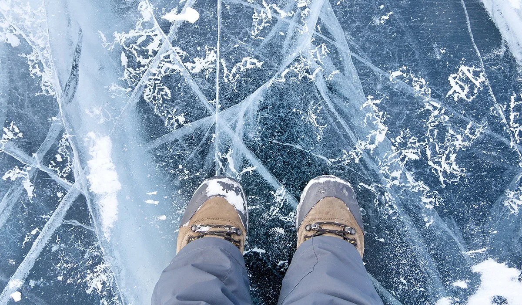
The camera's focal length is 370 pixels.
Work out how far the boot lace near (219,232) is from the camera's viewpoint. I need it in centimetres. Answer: 62.8 centimetres
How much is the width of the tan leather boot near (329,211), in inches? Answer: 5.4 inches
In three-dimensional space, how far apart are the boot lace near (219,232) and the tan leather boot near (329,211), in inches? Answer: 7.6 inches
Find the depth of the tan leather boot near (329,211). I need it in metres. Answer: 0.641 metres
